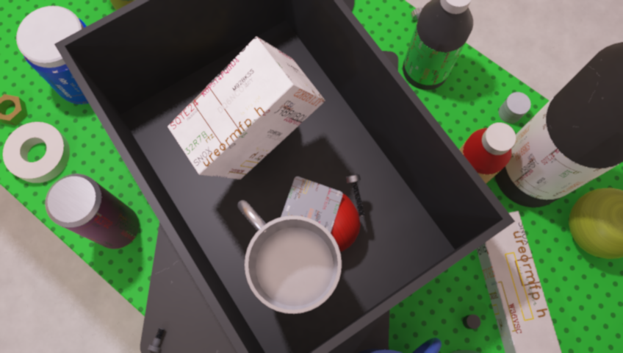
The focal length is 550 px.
Q1. Which one is more distant from the lens: the box at (245,112) or the bolt at (354,182)?
A1. I'd go with the bolt.

Q2. Depth estimate for the cylinder at (514,107), please.
A2. 26.3 inches or so.

Q3. how far away is the spot at (362,254) from the camera in this shot
A3. 25.4 inches, roughly.

Q4. The nut at (17,111) from the bolt at (354,182), distance?
A4. My estimate is 16.6 inches.

Q5. Is the spot at (492,31) farther from the camera than the spot at (605,182)? Answer yes or no.
A5. yes

